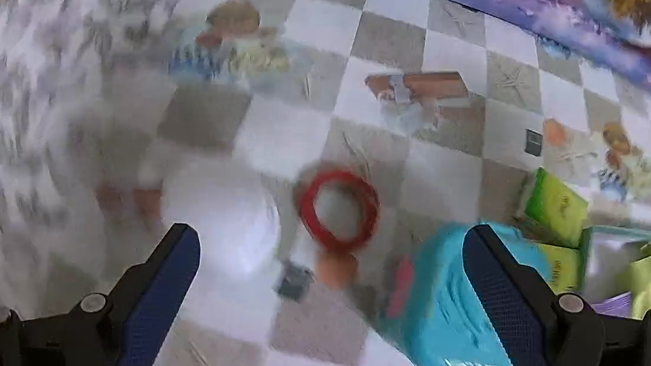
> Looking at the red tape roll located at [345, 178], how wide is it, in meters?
0.056 m
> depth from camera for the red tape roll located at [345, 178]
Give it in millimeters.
259 mm
